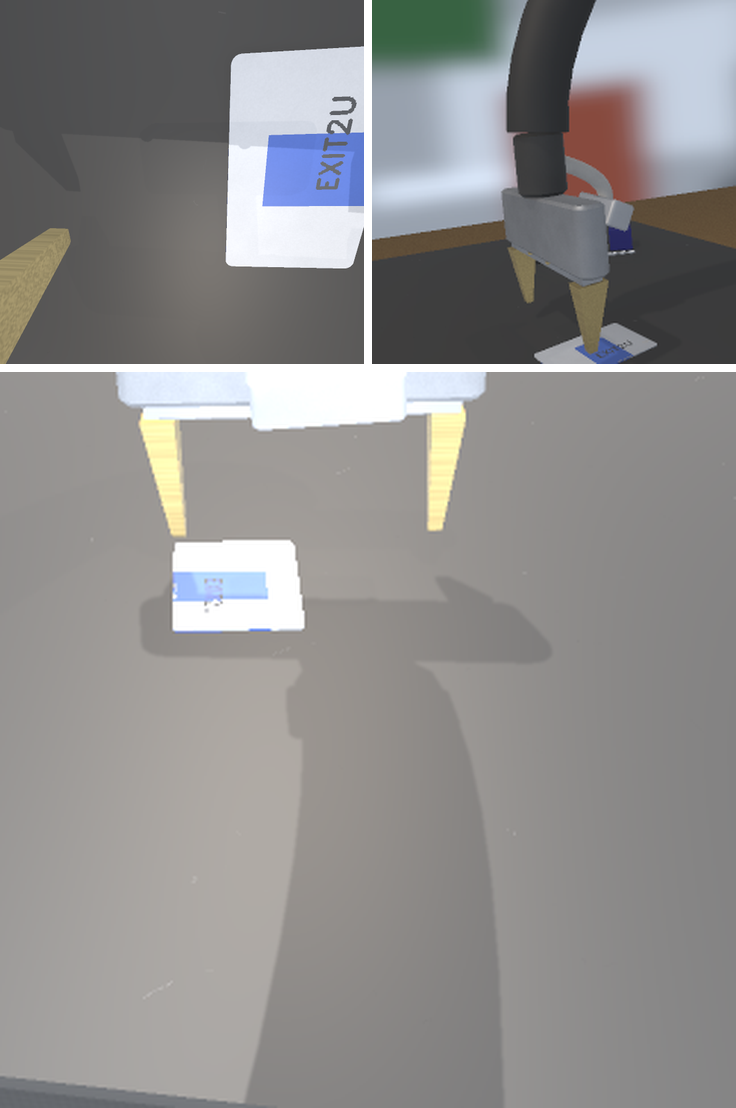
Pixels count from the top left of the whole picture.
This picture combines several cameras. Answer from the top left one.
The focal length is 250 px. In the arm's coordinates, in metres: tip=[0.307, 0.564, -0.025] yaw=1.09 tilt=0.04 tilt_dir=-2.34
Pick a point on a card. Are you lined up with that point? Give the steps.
Card: at (296, 159)
Where the gripper would land: (215, 214)
Gap right in the image ≈ 0.027 m
Gap up in the image ≈ 0.026 m
Image right, in the arm's axes = (cos(yaw), sin(yaw)) = (cos(1.09), sin(1.09)) = (0.462, 0.887)
Image up, in the arm's axes = (-sin(yaw), cos(yaw)) = (-0.887, 0.462)
Move = gap right · image right + gap up · image up = 0.027 · (0.462, 0.887) + 0.026 · (-0.887, 0.462) = (-0.011, 0.036) m
New position = tip + move = (0.307, 0.564) + (-0.011, 0.036) = (0.296, 0.600) m
Distance to move = √((-0.011)² + 0.036²) = 0.038 m
Lined up (within 0.02 m)? 0.038 ≥ 0.02, so no
